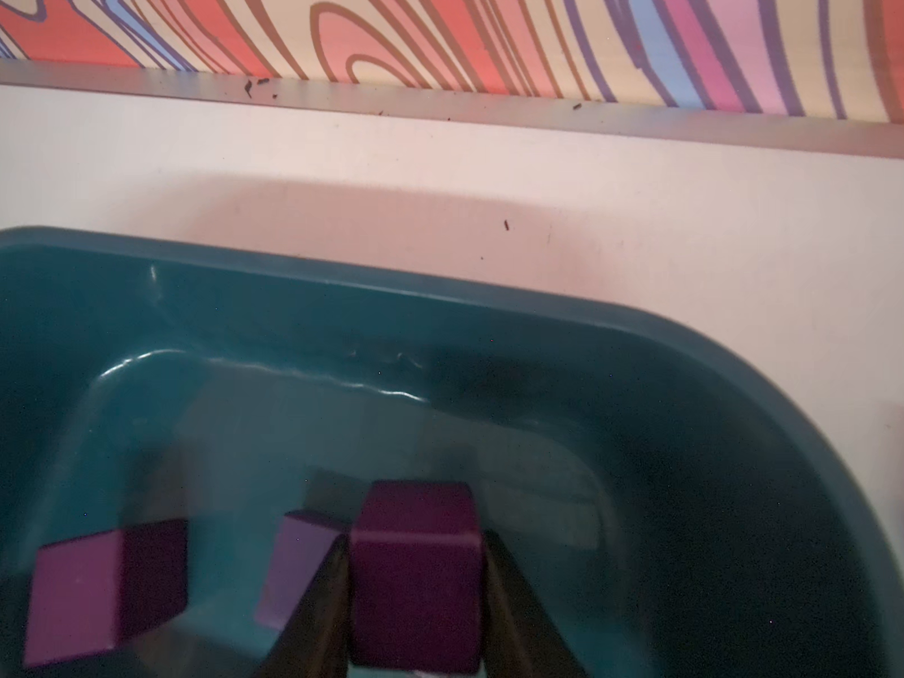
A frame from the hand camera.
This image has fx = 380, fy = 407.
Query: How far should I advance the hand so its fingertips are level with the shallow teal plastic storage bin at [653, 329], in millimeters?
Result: 8 mm more.
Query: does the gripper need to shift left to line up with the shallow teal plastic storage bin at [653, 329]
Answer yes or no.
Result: No.
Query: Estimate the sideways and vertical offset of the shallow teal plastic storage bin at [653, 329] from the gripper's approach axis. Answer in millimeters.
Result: You'd move 49 mm to the right and 55 mm up.
